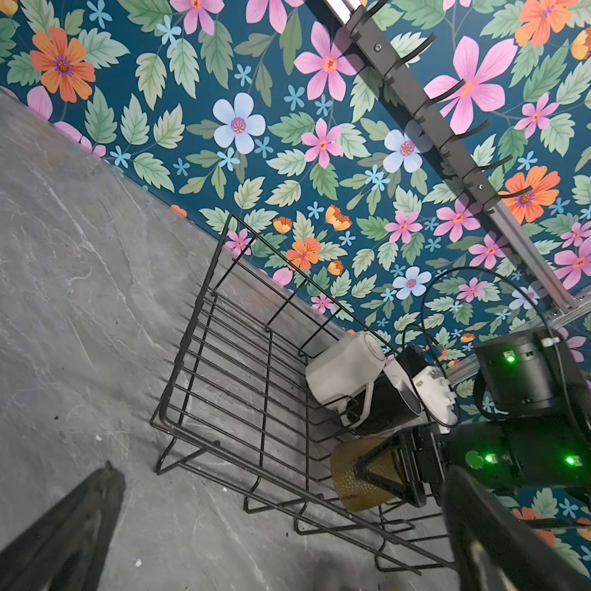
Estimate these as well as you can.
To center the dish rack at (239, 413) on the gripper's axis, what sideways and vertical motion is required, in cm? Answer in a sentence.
Go 5.2 centimetres to the left and 23.6 centimetres down.
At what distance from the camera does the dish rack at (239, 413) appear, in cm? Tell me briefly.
Depth: 44.0 centimetres.
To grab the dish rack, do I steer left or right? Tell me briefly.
My answer: left.
